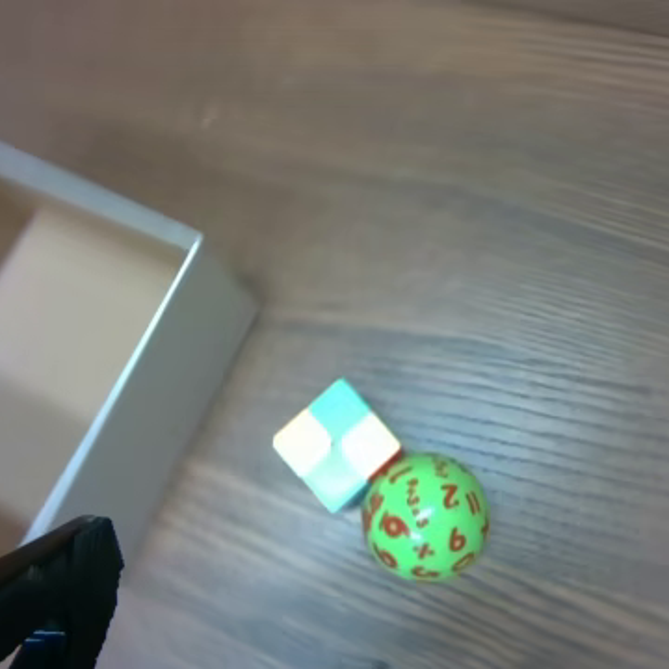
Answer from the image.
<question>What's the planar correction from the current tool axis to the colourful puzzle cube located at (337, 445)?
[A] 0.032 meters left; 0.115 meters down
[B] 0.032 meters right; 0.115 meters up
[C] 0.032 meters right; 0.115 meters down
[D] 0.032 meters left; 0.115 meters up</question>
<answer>A</answer>
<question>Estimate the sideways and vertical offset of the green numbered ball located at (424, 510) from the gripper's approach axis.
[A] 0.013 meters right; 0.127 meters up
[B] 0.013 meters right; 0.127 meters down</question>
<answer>B</answer>
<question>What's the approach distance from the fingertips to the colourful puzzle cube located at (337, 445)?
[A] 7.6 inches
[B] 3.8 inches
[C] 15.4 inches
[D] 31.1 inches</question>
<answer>A</answer>
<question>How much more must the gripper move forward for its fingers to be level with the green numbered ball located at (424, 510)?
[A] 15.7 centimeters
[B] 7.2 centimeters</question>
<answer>A</answer>
